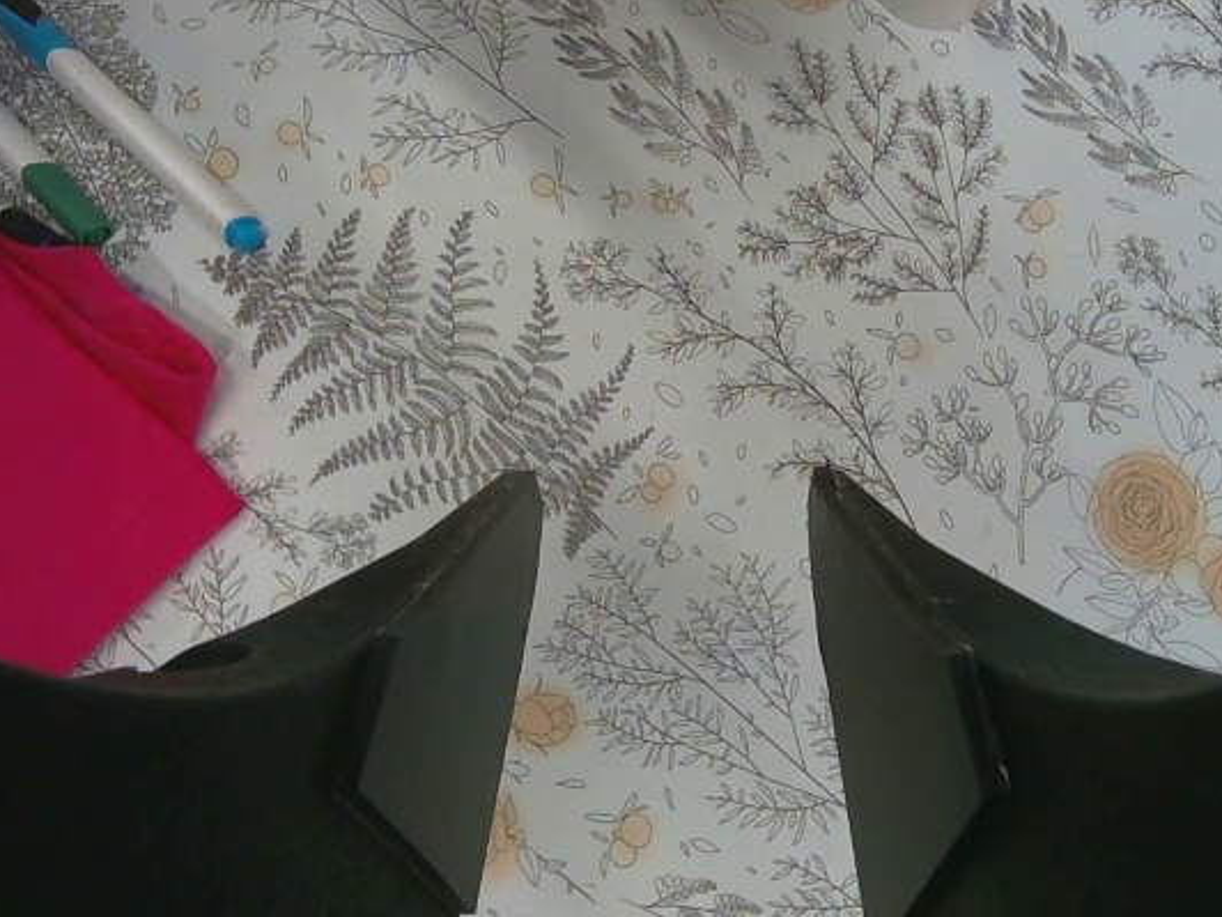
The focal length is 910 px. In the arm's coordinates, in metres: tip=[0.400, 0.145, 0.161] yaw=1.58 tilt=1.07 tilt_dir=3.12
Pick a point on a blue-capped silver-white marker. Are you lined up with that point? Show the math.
Blue-capped silver-white marker: pixel (40, 42)
Spot straight below the gripper: (651, 523)
Offset right in the image ≈ -0.206 m
Offset up in the image ≈ 0.157 m
Image right, in the arm's axes = (cos(yaw), sin(yaw)) = (cos(1.58), sin(1.58)) = (-0.009, 1.000)
Image up, in the arm's axes = (-sin(yaw), cos(yaw)) = (-1.000, -0.009)
Move = offset right × image right + offset up × image up = -0.206 × (-0.009, 1.000) + 0.157 × (-1.000, -0.009) = (-0.155, -0.207) m
New position = tip + move = (0.400, 0.145) + (-0.155, -0.207) = (0.245, -0.062) m
Distance to move = √((-0.155)² + (-0.207)²) = 0.259 m
Lined up (within 0.02 m)? 0.259 ≥ 0.02, so no
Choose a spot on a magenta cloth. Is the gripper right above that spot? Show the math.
Magenta cloth: pixel (86, 492)
Spot straight below the gripper: (651, 523)
Offset right in the image ≈ -0.172 m
Offset up in the image ≈ 0.008 m
Image right, in the arm's axes = (cos(yaw), sin(yaw)) = (cos(1.58), sin(1.58)) = (-0.009, 1.000)
Image up, in the arm's axes = (-sin(yaw), cos(yaw)) = (-1.000, -0.009)
Move = offset right × image right + offset up × image up = -0.172 × (-0.009, 1.000) + 0.008 × (-1.000, -0.009) = (-0.006, -0.172) m
New position = tip + move = (0.400, 0.145) + (-0.006, -0.172) = (0.394, -0.027) m
Distance to move = √((-0.006)² + (-0.172)²) = 0.172 m
Lined up (within 0.02 m)? 0.172 ≥ 0.02, so no
